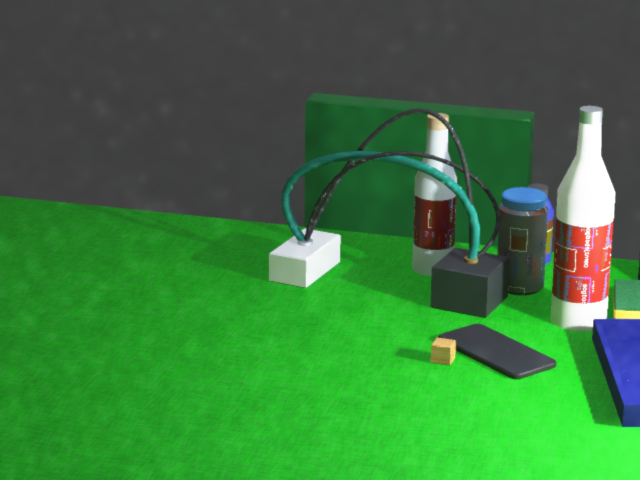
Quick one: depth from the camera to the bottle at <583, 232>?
2.71 m
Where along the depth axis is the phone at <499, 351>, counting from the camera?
2.67 m
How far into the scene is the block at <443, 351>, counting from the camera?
2.64 m
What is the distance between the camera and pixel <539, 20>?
6.86 m
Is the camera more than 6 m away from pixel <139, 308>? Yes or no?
No
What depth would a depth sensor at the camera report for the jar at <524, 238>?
2.84 m
